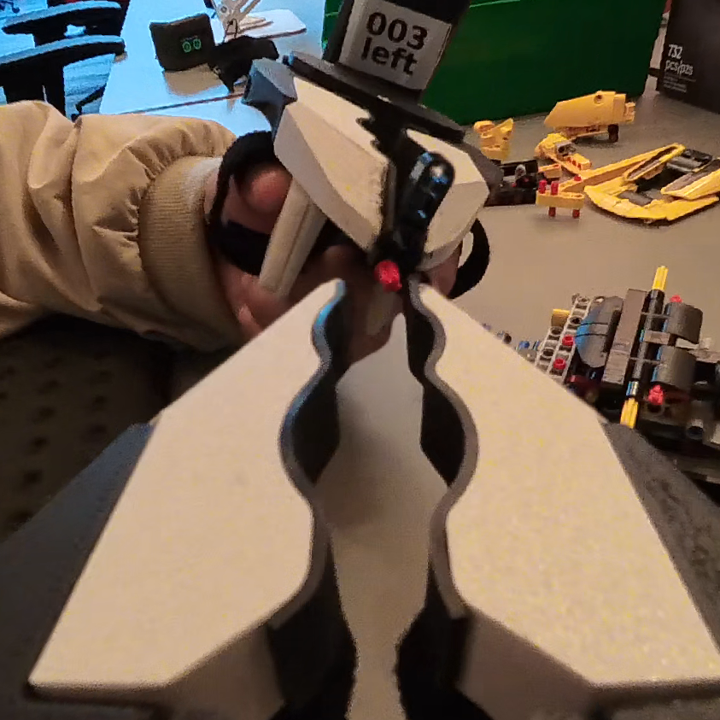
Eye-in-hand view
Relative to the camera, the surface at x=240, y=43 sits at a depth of 34 inches.
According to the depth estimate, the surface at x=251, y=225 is 10 inches from the camera.
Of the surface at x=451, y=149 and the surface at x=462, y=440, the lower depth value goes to the surface at x=462, y=440.
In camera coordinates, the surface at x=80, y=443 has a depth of 12 inches.
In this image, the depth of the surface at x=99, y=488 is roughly 3 inches.
